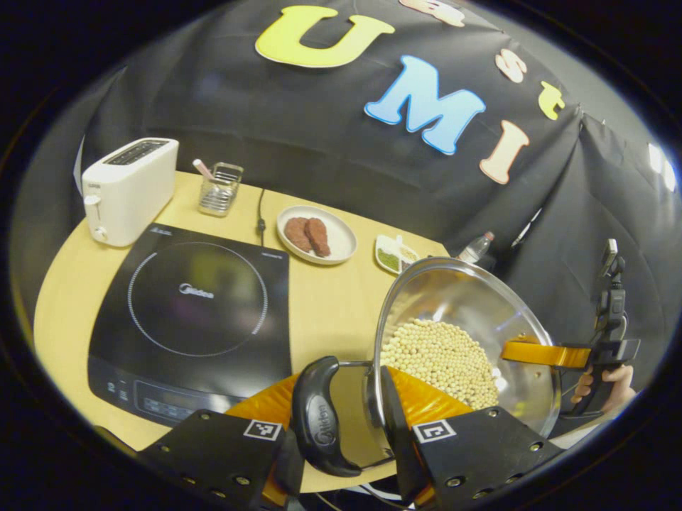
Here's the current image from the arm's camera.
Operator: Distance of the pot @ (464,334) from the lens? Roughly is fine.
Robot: Depth: 24cm.
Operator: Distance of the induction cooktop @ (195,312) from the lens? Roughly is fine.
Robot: Depth: 25cm.
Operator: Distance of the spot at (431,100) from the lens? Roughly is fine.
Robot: Depth: 49cm.
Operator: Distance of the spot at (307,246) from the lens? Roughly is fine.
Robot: Depth: 51cm.
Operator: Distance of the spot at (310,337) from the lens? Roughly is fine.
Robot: Depth: 36cm.
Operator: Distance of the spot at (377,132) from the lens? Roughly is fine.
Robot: Depth: 57cm.
